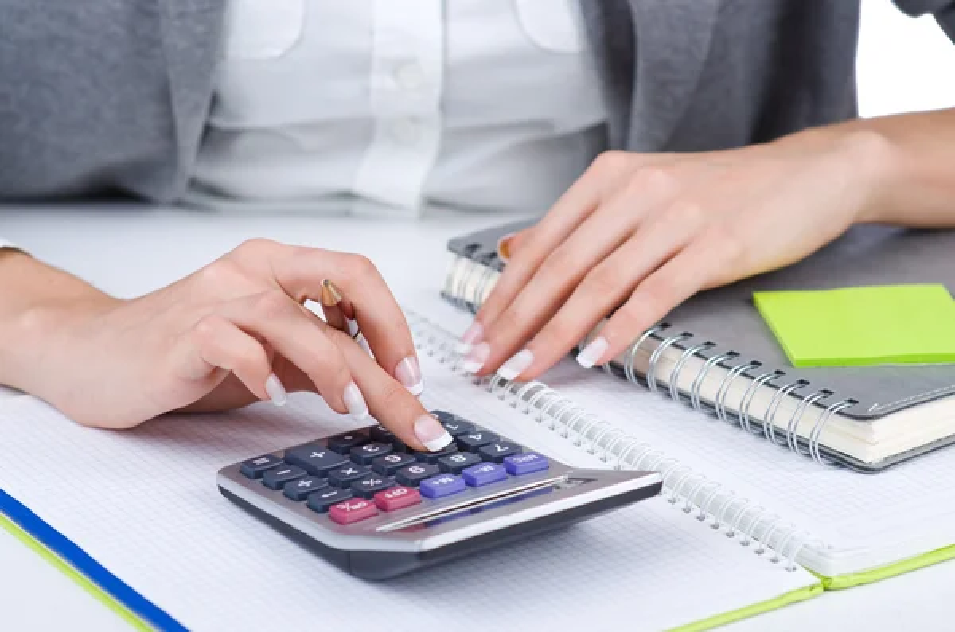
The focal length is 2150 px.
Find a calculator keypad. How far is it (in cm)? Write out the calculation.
Location: (390, 468)
Edges: (244, 475), (546, 459)
Apparent size = sqrt((546 - 244)^2 + (475 - 459)^2) = 302 px
True size ≈ 9.6 cm
Distance from the camera = focal length * true size / apparent size = 2150 * 9.6 / 302 = 68.3 cm
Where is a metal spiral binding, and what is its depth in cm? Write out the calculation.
Location: (484, 276)
Edges: (446, 285), (822, 429)
Apparent size = sqrt((822 - 446)^2 + (429 - 285)^2) = 403 px
True size ≈ 16.4 cm
Distance from the camera = focal length * true size / apparent size = 2150 * 16.4 / 403 = 87.5 cm
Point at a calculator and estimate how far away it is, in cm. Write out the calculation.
Location: (419, 497)
Edges: (228, 497), (658, 491)
Apparent size = sqrt((658 - 228)^2 + (497 - 491)^2) = 430 px
True size ≈ 13.3 cm
Distance from the camera = focal length * true size / apparent size = 2150 * 13.3 / 430 = 66.5 cm
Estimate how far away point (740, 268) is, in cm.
83.7
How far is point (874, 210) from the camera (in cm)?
91.6
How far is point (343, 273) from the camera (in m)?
0.751
